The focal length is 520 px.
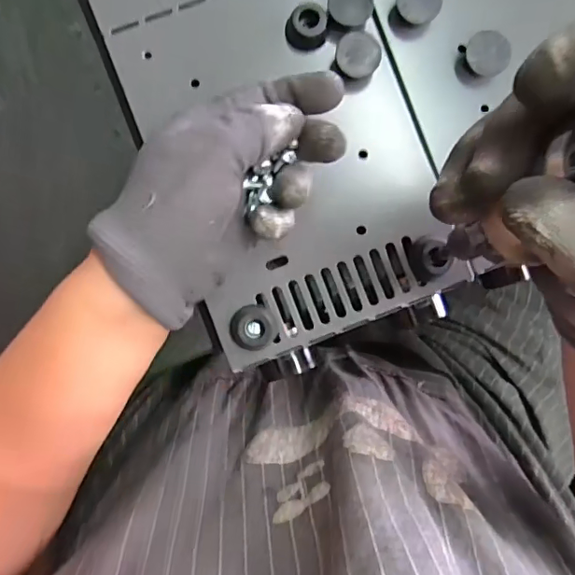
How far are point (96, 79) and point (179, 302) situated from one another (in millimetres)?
155

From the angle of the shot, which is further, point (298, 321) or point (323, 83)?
point (298, 321)

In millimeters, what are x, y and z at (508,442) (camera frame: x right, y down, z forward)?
(170, 120, 409)

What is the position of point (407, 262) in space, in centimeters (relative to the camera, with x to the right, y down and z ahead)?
(6.9, -1.4, 30.2)

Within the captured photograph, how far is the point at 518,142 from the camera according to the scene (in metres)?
0.170

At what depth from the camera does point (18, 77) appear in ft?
0.991

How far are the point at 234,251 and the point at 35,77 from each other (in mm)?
166

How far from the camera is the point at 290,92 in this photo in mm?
258

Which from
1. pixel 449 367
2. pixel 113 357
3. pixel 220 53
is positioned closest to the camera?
pixel 113 357

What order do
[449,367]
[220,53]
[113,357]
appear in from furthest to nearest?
[449,367], [220,53], [113,357]

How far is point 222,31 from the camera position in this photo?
299 millimetres

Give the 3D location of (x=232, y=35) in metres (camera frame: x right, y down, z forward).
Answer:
(-0.031, -0.145, 0.299)

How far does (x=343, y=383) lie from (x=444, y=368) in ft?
0.495

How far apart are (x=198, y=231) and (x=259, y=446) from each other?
0.148 m

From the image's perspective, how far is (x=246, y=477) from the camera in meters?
0.287

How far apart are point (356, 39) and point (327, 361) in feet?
0.760

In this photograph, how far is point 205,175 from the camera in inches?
8.68

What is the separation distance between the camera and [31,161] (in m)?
0.303

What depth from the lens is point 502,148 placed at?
6.77 inches

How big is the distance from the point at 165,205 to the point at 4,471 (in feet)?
0.453

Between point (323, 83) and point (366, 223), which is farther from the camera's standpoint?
point (366, 223)

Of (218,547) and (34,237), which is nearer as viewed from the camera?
(218,547)

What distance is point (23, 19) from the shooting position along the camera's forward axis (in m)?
0.301
